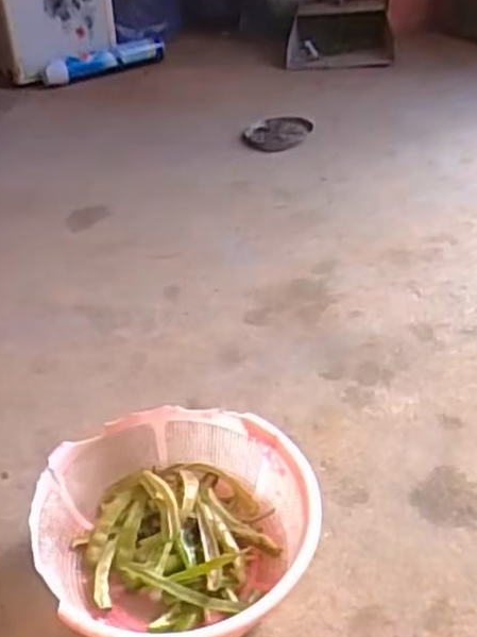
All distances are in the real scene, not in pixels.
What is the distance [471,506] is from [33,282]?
2.591 feet

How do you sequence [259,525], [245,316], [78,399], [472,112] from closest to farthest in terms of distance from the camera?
1. [259,525]
2. [78,399]
3. [245,316]
4. [472,112]

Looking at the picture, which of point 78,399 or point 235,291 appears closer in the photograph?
point 78,399

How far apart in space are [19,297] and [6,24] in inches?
38.08

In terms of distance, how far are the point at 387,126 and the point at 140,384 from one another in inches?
35.61

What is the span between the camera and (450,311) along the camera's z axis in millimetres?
1100

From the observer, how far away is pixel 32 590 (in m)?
0.750

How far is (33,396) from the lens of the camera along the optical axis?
97.5 cm

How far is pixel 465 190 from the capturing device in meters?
1.371

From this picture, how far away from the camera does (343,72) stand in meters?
1.860

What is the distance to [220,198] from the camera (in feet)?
4.578

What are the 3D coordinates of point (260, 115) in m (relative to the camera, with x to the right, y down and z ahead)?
(0.049, -0.455, 1.643)

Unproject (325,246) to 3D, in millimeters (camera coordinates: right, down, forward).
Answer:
(149, -124, 1257)

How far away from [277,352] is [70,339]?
0.311 meters

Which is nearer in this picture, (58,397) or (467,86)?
(58,397)

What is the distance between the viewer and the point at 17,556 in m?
0.783

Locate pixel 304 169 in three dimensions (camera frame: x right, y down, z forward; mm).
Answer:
(131, -297, 1466)

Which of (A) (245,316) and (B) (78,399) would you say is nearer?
(B) (78,399)

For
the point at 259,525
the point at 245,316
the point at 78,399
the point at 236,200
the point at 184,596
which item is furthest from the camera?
the point at 236,200

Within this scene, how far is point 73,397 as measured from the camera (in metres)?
0.976

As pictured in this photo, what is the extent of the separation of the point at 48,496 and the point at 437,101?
1374 mm

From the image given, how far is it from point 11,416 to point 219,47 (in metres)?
1.457

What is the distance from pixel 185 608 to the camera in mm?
713
